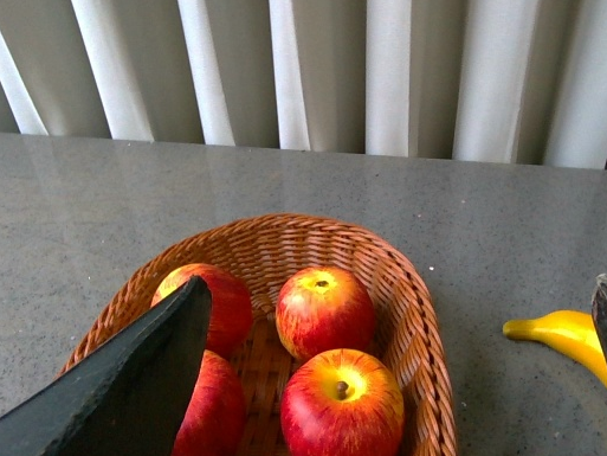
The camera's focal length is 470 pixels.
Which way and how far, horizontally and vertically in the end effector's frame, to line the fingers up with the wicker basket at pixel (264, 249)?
left: 3.5 in; down: 7.3 in
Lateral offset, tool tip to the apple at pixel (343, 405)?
left: 0.6 in
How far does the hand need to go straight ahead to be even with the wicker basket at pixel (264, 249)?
approximately 10.5 in
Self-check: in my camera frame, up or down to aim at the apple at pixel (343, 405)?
down
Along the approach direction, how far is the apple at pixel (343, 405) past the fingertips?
approximately 3.4 in
